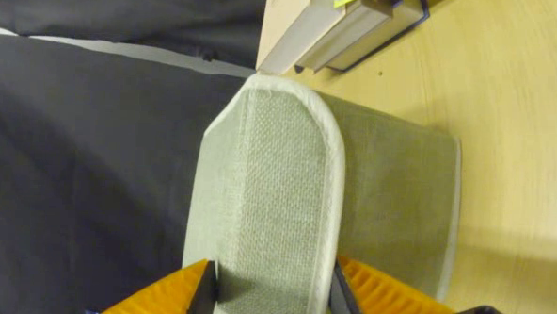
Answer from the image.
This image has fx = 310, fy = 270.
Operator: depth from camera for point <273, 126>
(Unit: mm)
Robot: Roughly 138 millimeters.
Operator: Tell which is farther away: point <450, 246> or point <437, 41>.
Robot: Point <437, 41> is the more distant one.
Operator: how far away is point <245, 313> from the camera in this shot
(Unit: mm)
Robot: About 122 millimeters.
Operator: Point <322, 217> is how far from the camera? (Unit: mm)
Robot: 131 millimeters from the camera.
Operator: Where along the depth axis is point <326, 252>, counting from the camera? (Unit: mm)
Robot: The camera is 128 millimeters from point <326, 252>.
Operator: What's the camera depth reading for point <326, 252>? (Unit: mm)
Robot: Roughly 128 millimeters.
